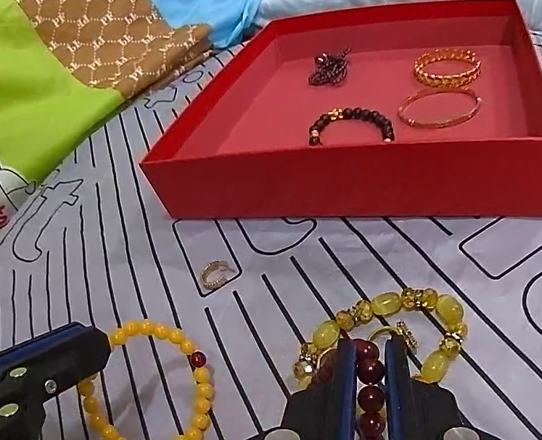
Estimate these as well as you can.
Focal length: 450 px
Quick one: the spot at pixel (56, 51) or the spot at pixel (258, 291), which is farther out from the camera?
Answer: The spot at pixel (56, 51)
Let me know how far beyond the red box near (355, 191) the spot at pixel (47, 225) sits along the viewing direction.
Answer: 130 mm
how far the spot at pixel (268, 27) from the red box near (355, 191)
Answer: 259 mm
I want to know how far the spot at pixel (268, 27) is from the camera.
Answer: 416 mm
